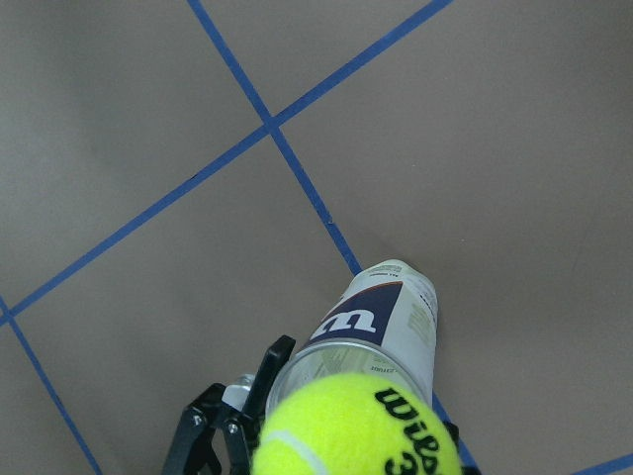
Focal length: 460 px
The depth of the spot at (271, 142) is 41.5 cm.
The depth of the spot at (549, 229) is 36.2 cm.
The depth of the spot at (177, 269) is 46.2 cm.
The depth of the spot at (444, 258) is 38.8 cm.
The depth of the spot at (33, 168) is 49.4 cm.
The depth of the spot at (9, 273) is 52.6 cm.
